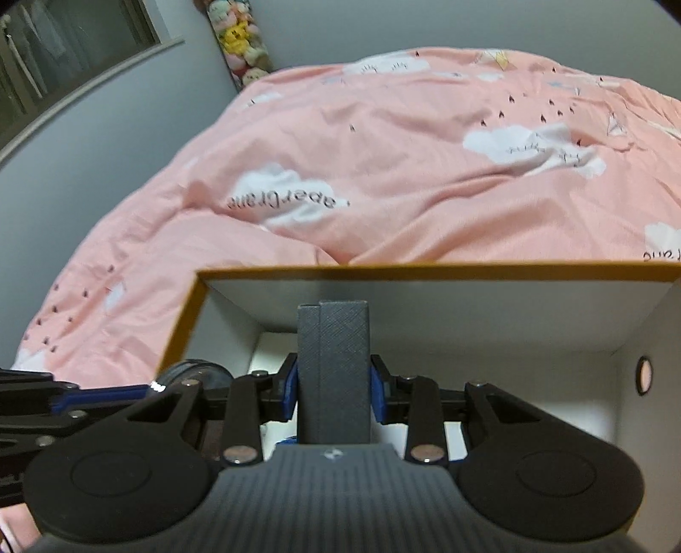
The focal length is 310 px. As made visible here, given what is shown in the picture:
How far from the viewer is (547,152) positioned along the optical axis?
13.26 inches

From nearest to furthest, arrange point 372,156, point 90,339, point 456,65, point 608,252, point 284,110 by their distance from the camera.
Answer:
point 608,252 < point 90,339 < point 372,156 < point 284,110 < point 456,65

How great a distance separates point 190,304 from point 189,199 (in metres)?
0.285

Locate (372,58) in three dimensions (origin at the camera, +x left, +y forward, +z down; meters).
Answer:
(-0.118, 0.823, -0.726)

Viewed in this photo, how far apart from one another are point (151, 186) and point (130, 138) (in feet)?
3.214

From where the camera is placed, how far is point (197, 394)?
8.3 centimetres

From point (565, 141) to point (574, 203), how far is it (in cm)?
15.9

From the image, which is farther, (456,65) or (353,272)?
(456,65)

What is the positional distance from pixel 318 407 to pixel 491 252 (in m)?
0.237

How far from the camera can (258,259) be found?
31.5 cm

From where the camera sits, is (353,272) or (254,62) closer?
(353,272)

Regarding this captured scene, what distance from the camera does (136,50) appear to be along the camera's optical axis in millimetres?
1115

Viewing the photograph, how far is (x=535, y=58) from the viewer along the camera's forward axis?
62.0cm

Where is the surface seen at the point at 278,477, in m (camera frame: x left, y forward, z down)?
(0.010, 0.048, 0.034)

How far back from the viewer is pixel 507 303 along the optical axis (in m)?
0.149

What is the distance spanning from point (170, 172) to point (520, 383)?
0.726 meters

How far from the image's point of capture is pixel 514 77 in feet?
1.725

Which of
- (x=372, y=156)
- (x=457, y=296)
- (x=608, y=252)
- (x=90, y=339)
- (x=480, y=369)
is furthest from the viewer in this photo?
(x=372, y=156)

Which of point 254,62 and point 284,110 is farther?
point 254,62

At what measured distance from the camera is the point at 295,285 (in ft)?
0.631

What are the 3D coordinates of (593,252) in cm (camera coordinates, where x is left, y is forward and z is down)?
(-26.8, 24.9, -3.5)

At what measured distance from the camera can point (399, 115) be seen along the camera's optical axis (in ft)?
1.280

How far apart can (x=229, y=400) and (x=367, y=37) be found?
2.002 m
